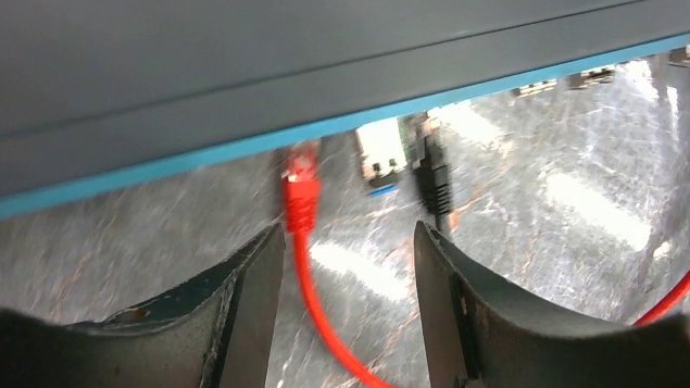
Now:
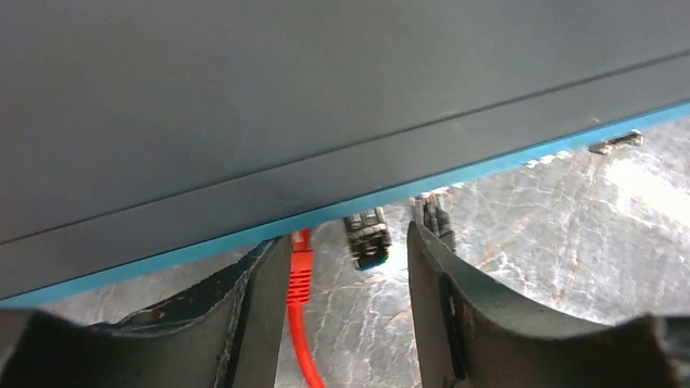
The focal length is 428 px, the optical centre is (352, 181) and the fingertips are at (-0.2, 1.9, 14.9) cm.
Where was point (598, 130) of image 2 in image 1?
[584, 60]
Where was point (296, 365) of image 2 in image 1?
[297, 300]
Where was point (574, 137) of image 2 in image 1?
[563, 65]
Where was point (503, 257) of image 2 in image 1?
[490, 196]
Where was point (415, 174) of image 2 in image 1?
[419, 91]
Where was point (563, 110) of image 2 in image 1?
[553, 39]
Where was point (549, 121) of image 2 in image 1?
[541, 48]
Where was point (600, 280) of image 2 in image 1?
[571, 222]
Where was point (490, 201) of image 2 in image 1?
[479, 142]
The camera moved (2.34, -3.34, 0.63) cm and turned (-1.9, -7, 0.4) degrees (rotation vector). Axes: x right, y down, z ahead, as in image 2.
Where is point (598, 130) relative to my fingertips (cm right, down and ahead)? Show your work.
Same point in image 1: (584, 60)
Lens distortion: small
Without the rotation = (584, 60) rotated by (1.9, 7, -0.4) degrees = (659, 32)
Shift in y = 32 - 130 = -98 px
Pixels from centre = 32 - 181 = -149 px
Depth = (focal length × move down - pixels from centre × move ahead) / shift = (428 × (-3.34) - (-149) × 0.63) / (-98) = (-1429.52 - (-93.87)) / (-98) = -1335.65 / (-98) = 13.6 cm
Right of the camera = (x - centre x) × depth / focal length = (598 - 352) × 13.6 / 428 = 7.8 cm
Down from the camera = (y - centre y) × depth / focal length = (130 - 181) × 13.6 / 428 = -1.6 cm
From the fingertips = (right, down, depth) - fingertips = (7.8, -1.6, 13.6) - (-0.2, 1.9, 14.9) = (8.0, -3.5, -1.3) cm
Between the fingers? no
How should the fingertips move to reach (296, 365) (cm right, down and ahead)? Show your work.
Same point in image 1: (297, 300)
Lens distortion: small
Without the rotation = (297, 300) rotated by (1.9, 7, -0.4) degrees = (351, 284)
Shift in y = 284 - 365 = -81 px
Pixels from centre = 284 - 181 = 103 px
Depth = (focal length × move down - pixels from centre × move ahead) / shift = (428 × (-3.34) - 103 × 0.63) / (-81) = (-1429.52 - 64.89) / (-81) = -1494.41 / (-81) = 18.4 cm
Right of the camera = (x - centre x) × depth / focal length = (296 - 352) × 18.4 / 428 = -2.4 cm
Down from the camera = (y - centre y) × depth / focal length = (365 - 181) × 18.4 / 428 = 7.9 cm
From the fingertips = (right, down, depth) - fingertips = (-2.4, 7.9, 18.4) - (-0.2, 1.9, 14.9) = (-2.2, 6.0, 3.5) cm
Between the fingers? no
